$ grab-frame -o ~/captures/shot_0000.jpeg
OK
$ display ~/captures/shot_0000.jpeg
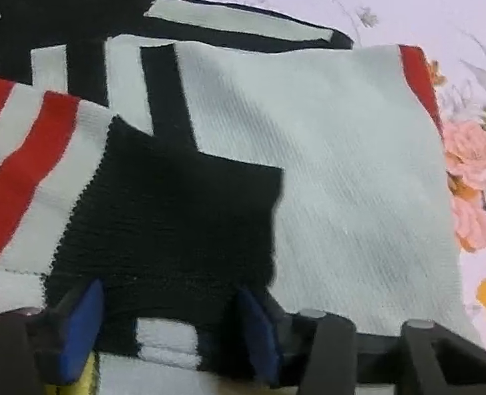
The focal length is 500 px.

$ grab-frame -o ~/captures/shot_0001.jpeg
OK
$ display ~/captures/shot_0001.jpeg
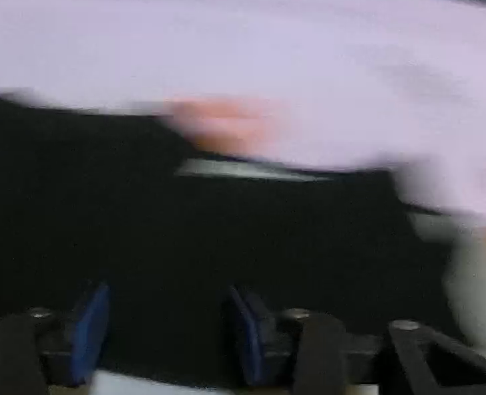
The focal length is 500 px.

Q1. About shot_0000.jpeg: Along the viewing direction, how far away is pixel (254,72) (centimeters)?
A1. 25.0

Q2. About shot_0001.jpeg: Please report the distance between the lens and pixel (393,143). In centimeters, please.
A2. 25.0

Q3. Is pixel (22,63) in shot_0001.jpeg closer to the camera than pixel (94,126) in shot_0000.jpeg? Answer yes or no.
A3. no

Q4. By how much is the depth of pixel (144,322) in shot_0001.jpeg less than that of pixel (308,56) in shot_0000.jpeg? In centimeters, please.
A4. 10.2

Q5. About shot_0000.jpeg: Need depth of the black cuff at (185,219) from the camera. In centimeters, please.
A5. 18.3

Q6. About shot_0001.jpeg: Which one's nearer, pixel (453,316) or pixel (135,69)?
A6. pixel (453,316)

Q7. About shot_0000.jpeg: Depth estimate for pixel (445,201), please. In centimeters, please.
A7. 21.6

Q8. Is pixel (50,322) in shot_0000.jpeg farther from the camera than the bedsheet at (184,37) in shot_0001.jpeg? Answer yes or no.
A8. no

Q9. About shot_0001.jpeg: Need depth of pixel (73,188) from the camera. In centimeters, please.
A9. 20.9

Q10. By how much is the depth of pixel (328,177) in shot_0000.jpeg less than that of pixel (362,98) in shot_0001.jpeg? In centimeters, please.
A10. 6.2

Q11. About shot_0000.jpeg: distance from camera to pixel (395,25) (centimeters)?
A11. 33.8

